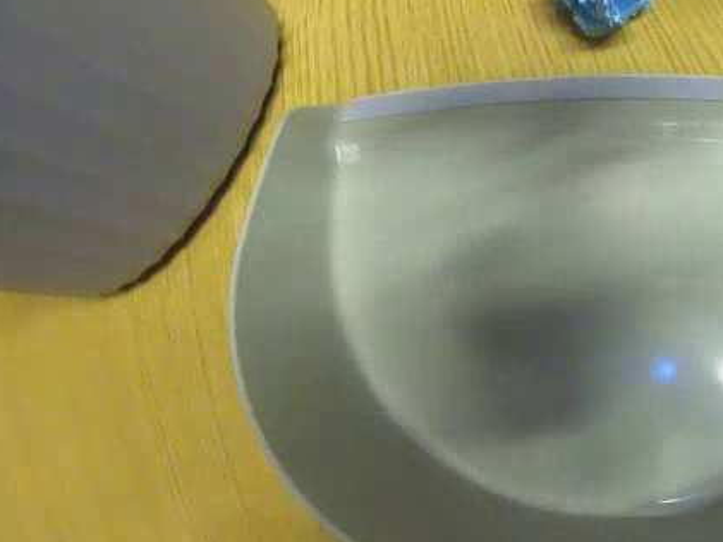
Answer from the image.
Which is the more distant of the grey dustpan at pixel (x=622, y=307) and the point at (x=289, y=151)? The point at (x=289, y=151)
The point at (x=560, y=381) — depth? ~144 millimeters
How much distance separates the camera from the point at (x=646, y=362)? ~134 millimeters
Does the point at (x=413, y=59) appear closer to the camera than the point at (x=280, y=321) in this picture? No
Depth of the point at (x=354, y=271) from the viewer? ~177 millimeters
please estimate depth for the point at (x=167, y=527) ~234 millimeters
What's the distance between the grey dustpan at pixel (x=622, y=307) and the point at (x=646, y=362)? ~19 millimeters
